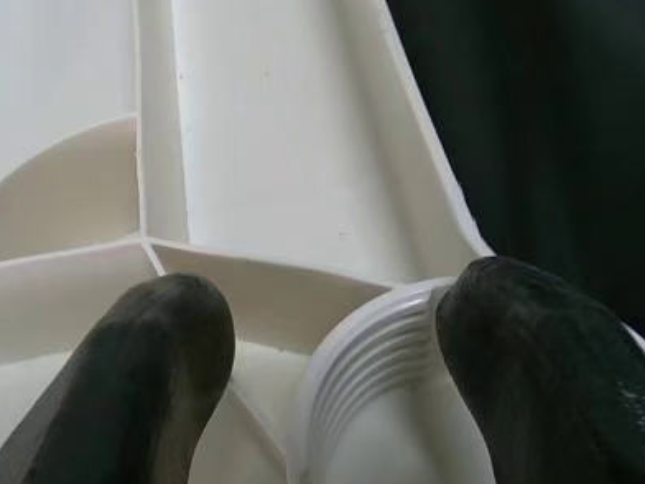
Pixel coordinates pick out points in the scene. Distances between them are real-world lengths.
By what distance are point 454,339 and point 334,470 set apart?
28mm

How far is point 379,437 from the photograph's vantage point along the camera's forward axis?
0.107m

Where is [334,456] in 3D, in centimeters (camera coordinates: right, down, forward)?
(0.2, 3.3, 10.4)

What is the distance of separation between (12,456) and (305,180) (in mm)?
98

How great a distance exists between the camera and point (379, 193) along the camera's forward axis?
0.140 m

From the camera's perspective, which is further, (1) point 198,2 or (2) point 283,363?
(1) point 198,2

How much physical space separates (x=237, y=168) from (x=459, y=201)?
54 millimetres

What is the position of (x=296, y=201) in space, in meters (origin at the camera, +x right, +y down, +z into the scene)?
(-0.006, -0.009, 0.146)

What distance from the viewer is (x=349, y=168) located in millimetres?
147

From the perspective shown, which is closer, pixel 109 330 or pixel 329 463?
pixel 109 330

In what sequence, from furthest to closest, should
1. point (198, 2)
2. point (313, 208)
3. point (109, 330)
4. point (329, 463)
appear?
point (198, 2)
point (313, 208)
point (329, 463)
point (109, 330)

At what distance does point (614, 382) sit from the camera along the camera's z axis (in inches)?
2.55

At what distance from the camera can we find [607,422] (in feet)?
0.202

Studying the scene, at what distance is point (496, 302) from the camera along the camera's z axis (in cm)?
8.3

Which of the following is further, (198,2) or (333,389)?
(198,2)

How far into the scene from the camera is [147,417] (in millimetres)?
65

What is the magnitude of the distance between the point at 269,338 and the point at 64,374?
54 mm

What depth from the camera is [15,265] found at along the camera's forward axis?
12.0cm

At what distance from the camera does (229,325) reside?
0.097 metres

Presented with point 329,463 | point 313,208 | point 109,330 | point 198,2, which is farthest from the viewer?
point 198,2

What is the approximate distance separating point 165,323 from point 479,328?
3.9cm

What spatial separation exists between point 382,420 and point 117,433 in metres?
0.056

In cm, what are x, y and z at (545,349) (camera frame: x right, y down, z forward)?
(2.3, 1.1, 7.2)
